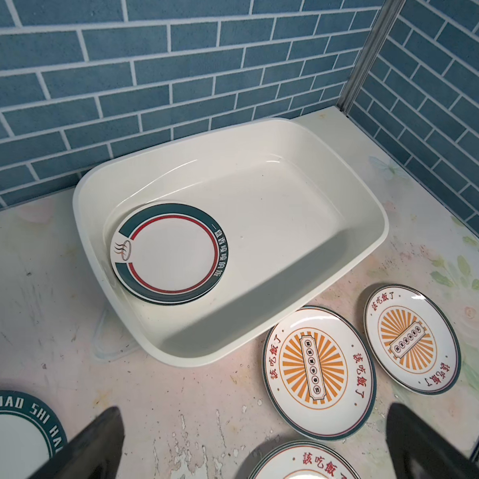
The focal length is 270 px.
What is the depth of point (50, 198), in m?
0.46
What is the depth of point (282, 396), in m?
0.39
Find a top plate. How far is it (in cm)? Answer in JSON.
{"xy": [411, 335], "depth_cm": 48.3}
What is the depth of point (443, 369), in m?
0.46
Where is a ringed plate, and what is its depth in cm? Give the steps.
Pixel: (317, 365)
Edges: (272, 401), (366, 349)
Size in the image = √((366 - 272)² + (401 - 349)²) = 107 px
Actual size ≈ 17.4 cm
Distance = focal length · actual size / size in the image = 270 · 17.4 / 107 = 43.9 cm
